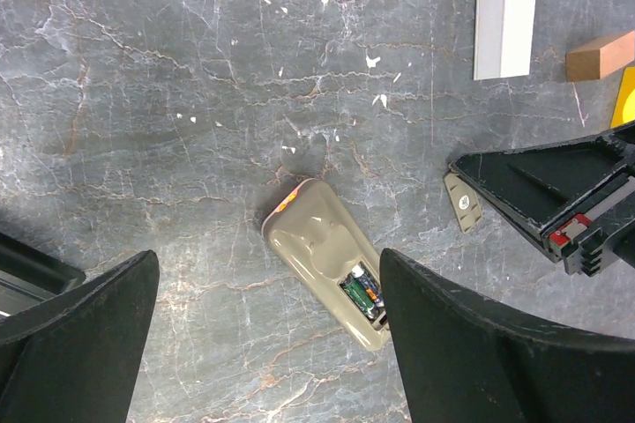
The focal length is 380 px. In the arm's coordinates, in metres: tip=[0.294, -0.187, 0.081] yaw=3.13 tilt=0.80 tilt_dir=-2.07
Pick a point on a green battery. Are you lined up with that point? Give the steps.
Green battery: pixel (351, 286)
Spot straight below the gripper: (213, 224)
Error right in the image ≈ 0.083 m
Error up in the image ≈ -0.045 m
Image right, in the arm's axes = (cos(yaw), sin(yaw)) = (cos(3.13), sin(3.13)) = (-1.000, 0.012)
Image up, in the arm's axes = (-sin(yaw), cos(yaw)) = (-0.012, -1.000)
Move = error right · image right + error up · image up = 0.083 · (-1.000, 0.012) + (-0.045) · (-0.012, -1.000) = (-0.082, 0.046) m
Target = tip + move = (0.294, -0.187) + (-0.082, 0.046) = (0.212, -0.141) m
Length of the move = √((-0.082)² + 0.046²) = 0.094 m
Lined up (within 0.02 m)? 0.094 ≥ 0.02, so no
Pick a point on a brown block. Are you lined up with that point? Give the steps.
Brown block: pixel (606, 53)
Spot straight below the gripper: (213, 224)
Error right in the image ≈ 0.315 m
Error up in the image ≈ 0.112 m
Image right, in the arm's axes = (cos(yaw), sin(yaw)) = (cos(3.13), sin(3.13)) = (-1.000, 0.012)
Image up, in the arm's axes = (-sin(yaw), cos(yaw)) = (-0.012, -1.000)
Move = error right · image right + error up · image up = 0.315 · (-1.000, 0.012) + 0.112 · (-0.012, -1.000) = (-0.316, -0.108) m
Target = tip + move = (0.294, -0.187) + (-0.316, -0.108) = (-0.022, -0.295) m
Length of the move = √((-0.316)² + (-0.108)²) = 0.334 m
Lined up (within 0.02 m)? 0.334 ≥ 0.02, so no
